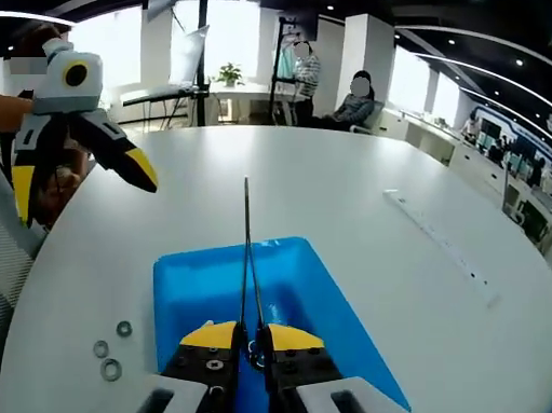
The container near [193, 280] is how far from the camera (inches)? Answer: Somewhere near 6.4in.
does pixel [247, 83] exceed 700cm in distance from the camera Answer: No.
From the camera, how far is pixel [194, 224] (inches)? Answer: That's 10.4in.
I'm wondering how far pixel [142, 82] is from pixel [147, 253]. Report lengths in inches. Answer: 164.0in
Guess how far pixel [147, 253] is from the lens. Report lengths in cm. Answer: Around 21.2cm.
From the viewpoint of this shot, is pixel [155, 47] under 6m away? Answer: Yes.
